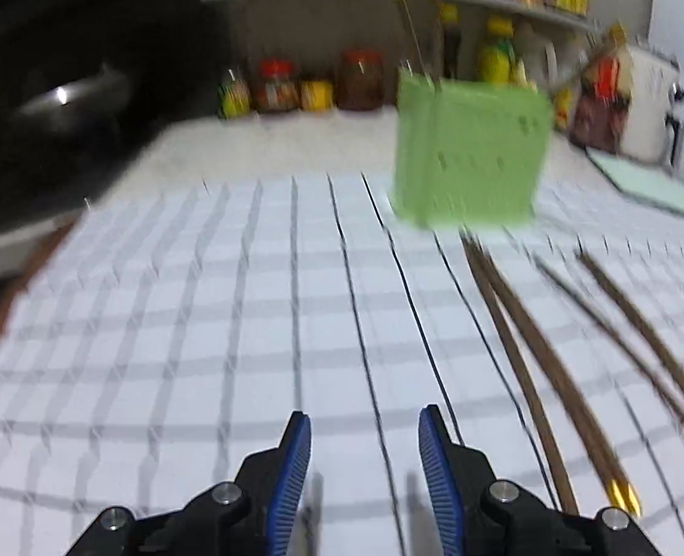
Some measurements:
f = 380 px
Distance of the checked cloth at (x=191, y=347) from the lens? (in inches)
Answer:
Roughly 9 inches
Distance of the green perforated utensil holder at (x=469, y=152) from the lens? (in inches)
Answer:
Roughly 12 inches
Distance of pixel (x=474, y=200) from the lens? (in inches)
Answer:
Roughly 13 inches
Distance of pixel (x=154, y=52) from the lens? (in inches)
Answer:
Roughly 25 inches
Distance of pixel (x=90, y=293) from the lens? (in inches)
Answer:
Roughly 11 inches
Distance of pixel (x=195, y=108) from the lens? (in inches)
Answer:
Roughly 29 inches
